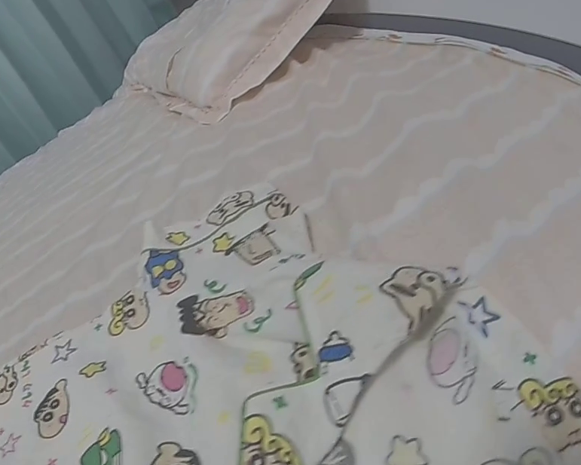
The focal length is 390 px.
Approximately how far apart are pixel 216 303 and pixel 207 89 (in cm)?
46.8

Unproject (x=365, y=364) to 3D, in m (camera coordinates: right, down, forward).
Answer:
(0.043, 0.067, 0.210)

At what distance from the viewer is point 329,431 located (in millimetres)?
197

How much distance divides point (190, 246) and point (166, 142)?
0.32 metres

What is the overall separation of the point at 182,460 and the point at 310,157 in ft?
1.09

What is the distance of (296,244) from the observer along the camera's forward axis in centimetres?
31.2

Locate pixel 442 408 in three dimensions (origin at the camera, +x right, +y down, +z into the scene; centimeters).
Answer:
(8.5, 8.5, 19.9)

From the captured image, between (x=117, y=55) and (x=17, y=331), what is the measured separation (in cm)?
138.9

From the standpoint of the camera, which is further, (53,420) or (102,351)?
(102,351)

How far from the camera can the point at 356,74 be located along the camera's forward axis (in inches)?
23.35

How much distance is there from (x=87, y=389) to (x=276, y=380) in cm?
15.1

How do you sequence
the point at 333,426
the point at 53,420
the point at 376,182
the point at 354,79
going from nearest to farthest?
1. the point at 333,426
2. the point at 53,420
3. the point at 376,182
4. the point at 354,79

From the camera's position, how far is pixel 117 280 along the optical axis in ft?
1.21

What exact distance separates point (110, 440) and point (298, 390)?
132 mm

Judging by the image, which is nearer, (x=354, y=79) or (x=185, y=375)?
(x=185, y=375)

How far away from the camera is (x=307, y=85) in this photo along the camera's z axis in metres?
0.61

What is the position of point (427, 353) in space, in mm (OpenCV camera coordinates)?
(81, 63, 224)

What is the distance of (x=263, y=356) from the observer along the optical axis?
0.798 feet

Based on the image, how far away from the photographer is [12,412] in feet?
0.84

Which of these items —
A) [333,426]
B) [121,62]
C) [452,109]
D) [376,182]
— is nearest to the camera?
[333,426]

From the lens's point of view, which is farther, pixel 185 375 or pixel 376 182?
pixel 376 182

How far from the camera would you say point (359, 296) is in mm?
232

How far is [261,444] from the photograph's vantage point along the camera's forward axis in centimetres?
18.2
